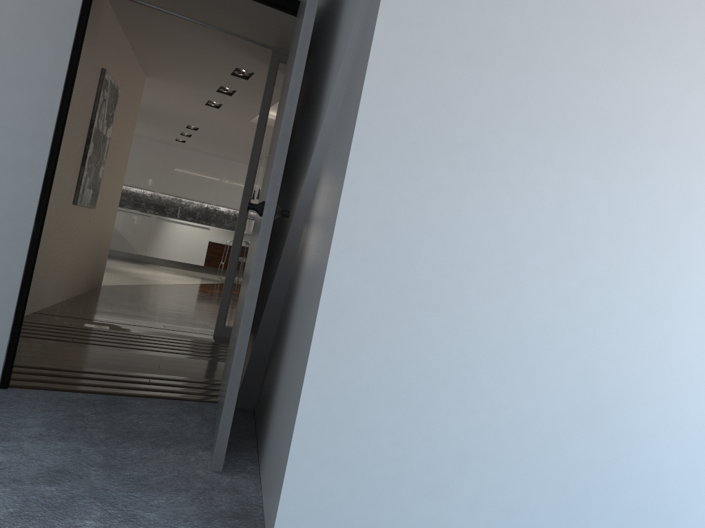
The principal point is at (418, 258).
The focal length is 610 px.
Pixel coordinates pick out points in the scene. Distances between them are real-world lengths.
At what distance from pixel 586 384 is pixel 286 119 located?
1.39 meters

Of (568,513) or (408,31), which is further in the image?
(568,513)

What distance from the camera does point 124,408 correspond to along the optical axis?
8.84ft

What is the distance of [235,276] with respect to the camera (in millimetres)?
5168

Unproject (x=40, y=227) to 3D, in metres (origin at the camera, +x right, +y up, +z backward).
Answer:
(-1.65, 0.13, -2.65)

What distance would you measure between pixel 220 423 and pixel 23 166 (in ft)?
4.74

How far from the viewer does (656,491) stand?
2.04 metres

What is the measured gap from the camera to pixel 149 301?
6482mm

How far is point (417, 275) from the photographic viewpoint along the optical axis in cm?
175

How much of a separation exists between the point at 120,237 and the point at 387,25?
38.8 ft

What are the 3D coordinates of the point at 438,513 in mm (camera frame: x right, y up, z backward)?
(58, -760, -1796)

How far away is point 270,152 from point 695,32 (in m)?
1.77

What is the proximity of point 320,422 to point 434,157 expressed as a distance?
818 millimetres

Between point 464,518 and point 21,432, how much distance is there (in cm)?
162

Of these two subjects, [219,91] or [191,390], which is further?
[219,91]

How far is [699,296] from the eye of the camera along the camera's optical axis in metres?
2.07

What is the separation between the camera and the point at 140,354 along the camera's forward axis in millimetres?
3840

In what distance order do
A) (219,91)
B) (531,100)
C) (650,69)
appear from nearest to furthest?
(531,100) < (650,69) < (219,91)

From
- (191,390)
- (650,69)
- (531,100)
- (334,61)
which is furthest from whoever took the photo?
(191,390)

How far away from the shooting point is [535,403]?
1.89 meters

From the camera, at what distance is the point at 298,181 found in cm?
249

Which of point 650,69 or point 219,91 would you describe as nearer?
point 650,69

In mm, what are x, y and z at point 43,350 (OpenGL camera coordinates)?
(-2140, -526, -3445)
